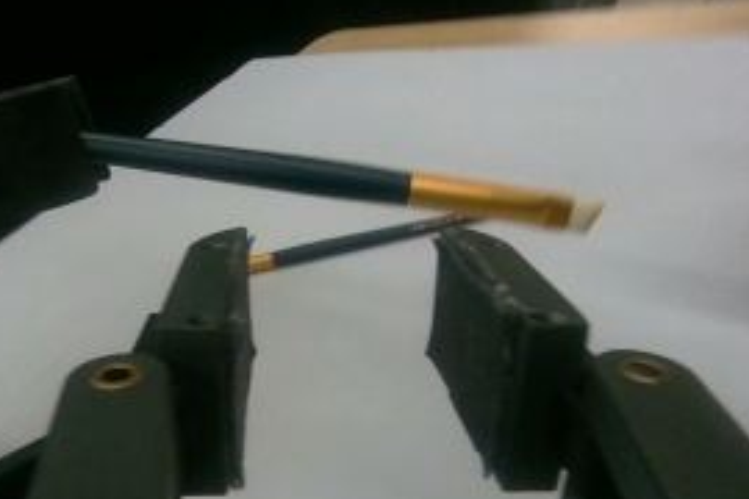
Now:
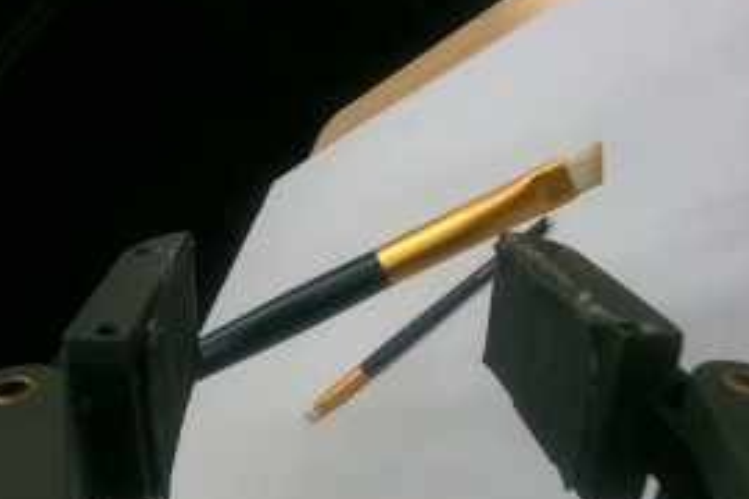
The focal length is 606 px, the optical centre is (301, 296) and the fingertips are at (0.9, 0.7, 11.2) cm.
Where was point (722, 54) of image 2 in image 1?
[687, 152]
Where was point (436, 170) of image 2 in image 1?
[416, 125]
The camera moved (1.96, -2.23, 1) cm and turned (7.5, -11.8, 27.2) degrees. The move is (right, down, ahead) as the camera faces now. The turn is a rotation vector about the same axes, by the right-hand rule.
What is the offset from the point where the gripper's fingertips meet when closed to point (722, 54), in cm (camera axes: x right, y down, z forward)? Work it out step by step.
Same point in image 1: (687, 152)
Lens distortion: small
Without the rotation = (687, 152) rotated by (-7.5, 11.8, -27.2) degrees = (753, 9)
Parallax in y = 9 - 54 = -45 px
Pixels from centre = 9 - 296 = -287 px
Depth = (focal length * move down - pixels from centre * move ahead) / parallax = (606 * (-2.23) - (-287) * 1) / (-45) = (-1351.38 - (-287)) / (-45) = -1064.38 / (-45) = 23.7 cm
Right of the camera ≈ 16.7 cm
Down from the camera ≈ -9.6 cm
From the fingertips = (right, down, depth) - fingertips = (16.7, -9.6, 23.7) - (0.9, 0.7, 11.2) = (15.8, -10.3, 12.5) cm
Between the fingers? no
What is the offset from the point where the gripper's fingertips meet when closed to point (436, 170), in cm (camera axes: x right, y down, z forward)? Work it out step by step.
Same point in image 1: (416, 125)
Lens distortion: small
Without the rotation = (416, 125) rotated by (-7.5, 11.8, -27.2) degrees = (465, 136)
Parallax in y = 136 - 170 = -34 px
Pixels from centre = 136 - 296 = -160 px
Depth = (focal length * move down - pixels from centre * move ahead) / parallax = (606 * (-2.23) - (-160) * 1) / (-34) = (-1351.38 - (-160)) / (-34) = -1191.38 / (-34) = 35.0 cm
Right of the camera = (x - centre x) * depth / focal length = (436 - 301) * 35.0 / 606 = 7.8 cm
Down from the camera = (y - centre y) * depth / focal length = (170 - 296) * 35.0 / 606 = -7.3 cm
From the fingertips = (right, down, depth) - fingertips = (7.8, -7.3, 35.0) - (0.9, 0.7, 11.2) = (6.9, -8.0, 23.8) cm
Between the fingers? no
